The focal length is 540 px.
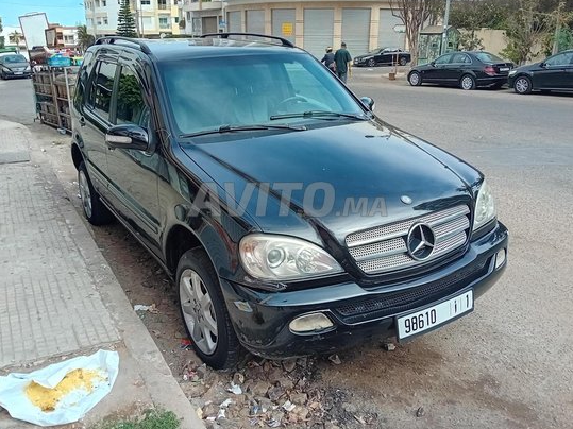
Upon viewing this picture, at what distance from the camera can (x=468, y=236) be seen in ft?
10.1

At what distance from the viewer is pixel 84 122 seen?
5286 millimetres

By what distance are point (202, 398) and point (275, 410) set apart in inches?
16.7

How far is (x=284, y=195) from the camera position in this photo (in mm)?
2754

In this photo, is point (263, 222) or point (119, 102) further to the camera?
point (119, 102)

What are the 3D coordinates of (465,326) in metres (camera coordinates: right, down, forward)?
(1.22, 0.76, 3.67)

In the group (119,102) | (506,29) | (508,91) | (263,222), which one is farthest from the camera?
(506,29)

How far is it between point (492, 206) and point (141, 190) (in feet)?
7.83

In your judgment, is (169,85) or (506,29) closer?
(169,85)

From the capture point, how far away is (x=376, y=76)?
92.6ft

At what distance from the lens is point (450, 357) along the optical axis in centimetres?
335

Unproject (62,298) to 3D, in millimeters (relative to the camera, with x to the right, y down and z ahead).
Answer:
(-1609, 605, 3861)

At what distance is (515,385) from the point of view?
121 inches

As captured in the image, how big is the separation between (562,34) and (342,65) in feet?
35.3

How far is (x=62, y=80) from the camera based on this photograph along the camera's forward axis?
10872 mm

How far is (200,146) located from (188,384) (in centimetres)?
143

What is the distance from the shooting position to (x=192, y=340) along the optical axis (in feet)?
11.0

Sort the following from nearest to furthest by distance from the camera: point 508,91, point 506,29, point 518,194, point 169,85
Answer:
point 169,85 → point 518,194 → point 508,91 → point 506,29

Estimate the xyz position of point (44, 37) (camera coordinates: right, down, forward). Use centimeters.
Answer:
(-1011, -739, 2213)

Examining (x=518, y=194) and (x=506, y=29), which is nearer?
(x=518, y=194)

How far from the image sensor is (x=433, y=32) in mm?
26883

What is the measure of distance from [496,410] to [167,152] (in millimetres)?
2406

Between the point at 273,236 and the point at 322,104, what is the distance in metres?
1.88
